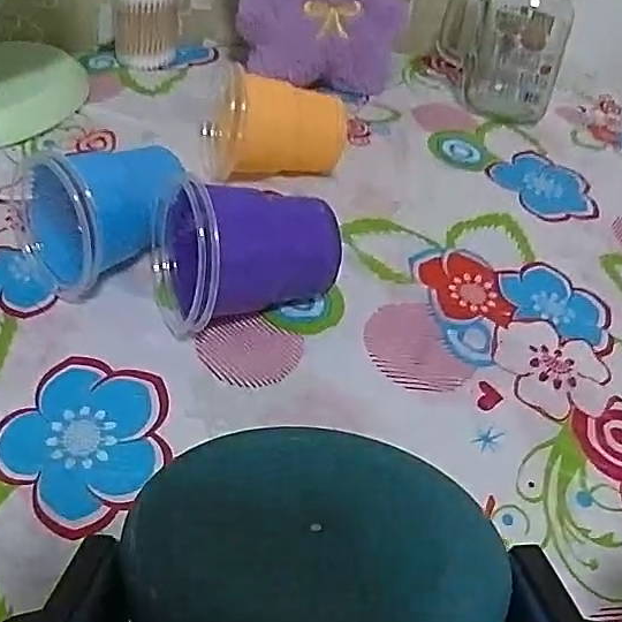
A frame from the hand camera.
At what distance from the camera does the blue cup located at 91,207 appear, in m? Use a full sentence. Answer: In camera coordinates, the blue cup located at 91,207 has a depth of 0.32 m.
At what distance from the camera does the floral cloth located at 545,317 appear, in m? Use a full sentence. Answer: In camera coordinates, the floral cloth located at 545,317 has a depth of 0.39 m.
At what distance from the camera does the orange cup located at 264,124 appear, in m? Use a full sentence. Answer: In camera coordinates, the orange cup located at 264,124 has a depth of 0.41 m.
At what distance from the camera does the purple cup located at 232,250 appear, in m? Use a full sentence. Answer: In camera coordinates, the purple cup located at 232,250 has a depth of 0.31 m.
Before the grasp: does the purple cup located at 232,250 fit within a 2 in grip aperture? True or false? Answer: False.
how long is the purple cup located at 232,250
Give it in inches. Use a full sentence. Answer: The maximum extent of the purple cup located at 232,250 is roughly 4 in.
